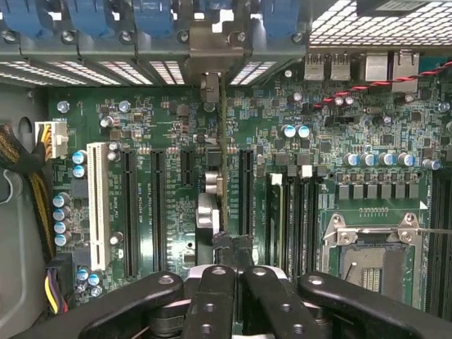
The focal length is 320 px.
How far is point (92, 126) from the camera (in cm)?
22.2
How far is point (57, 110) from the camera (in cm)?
22.0
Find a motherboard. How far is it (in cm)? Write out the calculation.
Position in the image: (326, 185)
Edges: (53, 185), (433, 189)
Apparent size = √((433 − 53)² + (189 − 185)²) = 380 px
Actual size ≈ 27.6 cm
Depth = focal length × actual size ÷ apparent size = 320 × 27.6 ÷ 380 = 23.2 cm
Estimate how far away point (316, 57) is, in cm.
21.0
